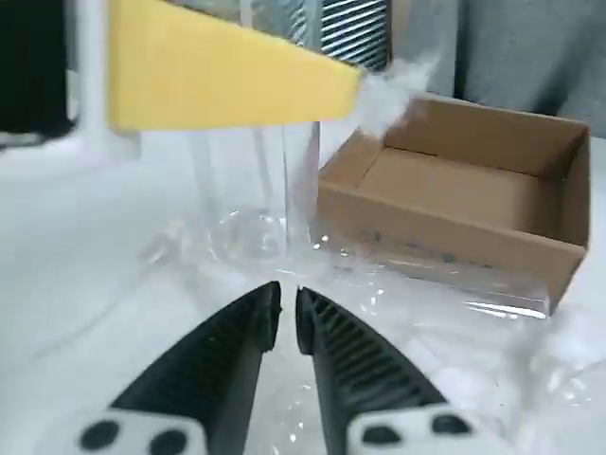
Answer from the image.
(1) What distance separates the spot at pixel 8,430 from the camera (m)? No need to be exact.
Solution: 0.22 meters, roughly.
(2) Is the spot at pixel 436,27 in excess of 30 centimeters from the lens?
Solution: yes
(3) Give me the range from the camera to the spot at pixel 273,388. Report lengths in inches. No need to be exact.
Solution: The camera is 9 inches from the spot at pixel 273,388.
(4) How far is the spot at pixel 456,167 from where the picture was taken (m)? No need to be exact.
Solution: Its depth is about 0.40 meters.
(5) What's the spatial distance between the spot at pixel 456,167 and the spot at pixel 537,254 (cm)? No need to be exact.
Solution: 17 centimeters
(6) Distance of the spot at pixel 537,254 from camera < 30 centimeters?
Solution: yes
